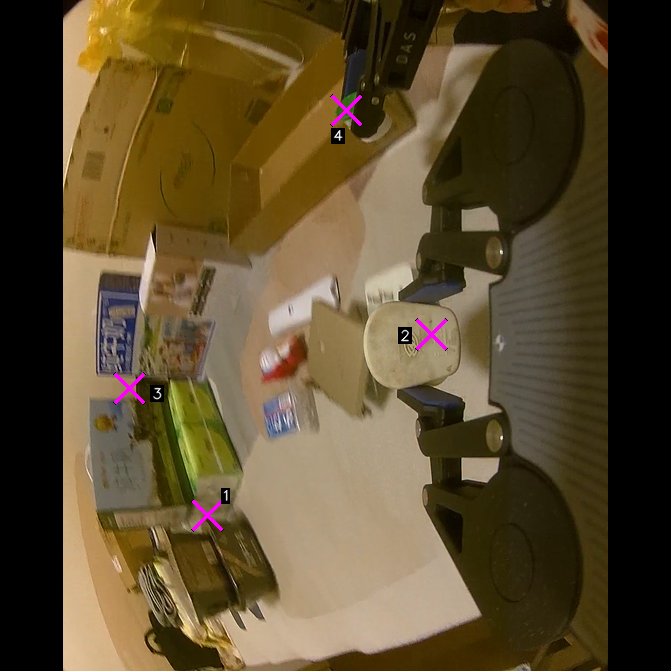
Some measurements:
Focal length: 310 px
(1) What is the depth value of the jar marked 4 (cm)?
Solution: around 16.8 centimetres
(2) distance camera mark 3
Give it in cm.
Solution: around 131.6 centimetres
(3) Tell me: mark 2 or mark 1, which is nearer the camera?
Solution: mark 2
